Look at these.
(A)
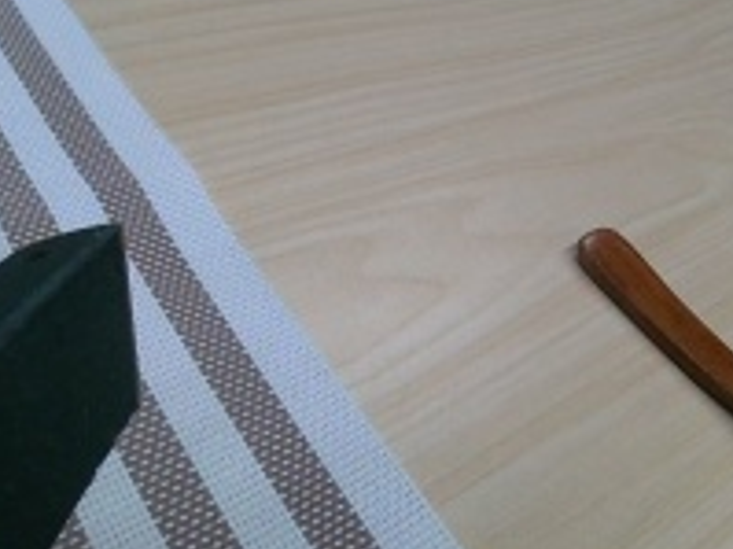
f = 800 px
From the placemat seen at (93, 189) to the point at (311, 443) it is nine centimetres.
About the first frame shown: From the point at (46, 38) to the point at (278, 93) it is seven centimetres.
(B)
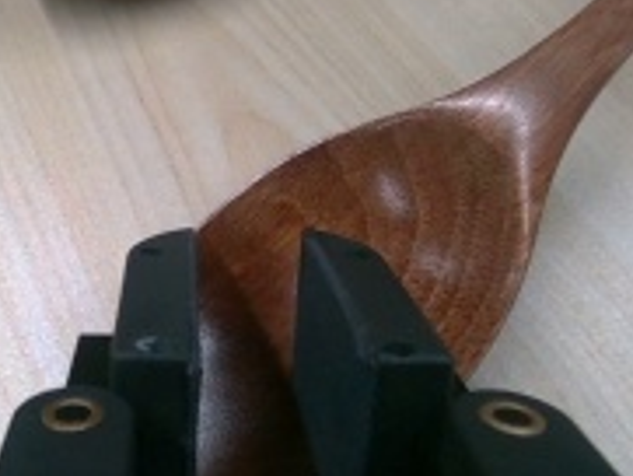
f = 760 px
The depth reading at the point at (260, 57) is fourteen centimetres.
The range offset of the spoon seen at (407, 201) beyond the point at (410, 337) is three centimetres.
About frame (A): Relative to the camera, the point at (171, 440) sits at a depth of seventeen centimetres.
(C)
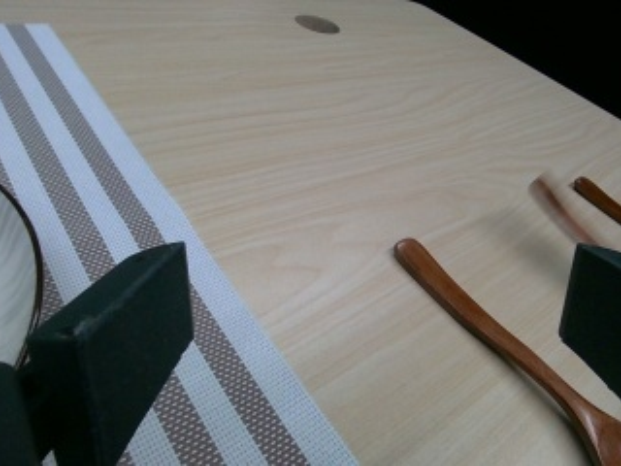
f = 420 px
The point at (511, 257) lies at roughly twenty-four centimetres from the camera.
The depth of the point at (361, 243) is twenty-two centimetres.
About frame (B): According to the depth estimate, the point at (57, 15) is fifteen centimetres from the camera.
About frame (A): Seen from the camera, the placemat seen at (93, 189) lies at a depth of twenty-one centimetres.
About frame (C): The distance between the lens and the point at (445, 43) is fifty centimetres.
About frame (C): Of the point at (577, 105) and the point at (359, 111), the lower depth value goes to the point at (359, 111).
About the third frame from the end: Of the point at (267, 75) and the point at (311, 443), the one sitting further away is the point at (267, 75).
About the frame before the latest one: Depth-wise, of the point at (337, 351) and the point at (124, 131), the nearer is the point at (337, 351).
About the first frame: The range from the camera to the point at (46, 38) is twenty-four centimetres.
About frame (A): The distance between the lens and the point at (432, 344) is twenty centimetres.
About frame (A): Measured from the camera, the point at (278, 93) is twenty-five centimetres away.
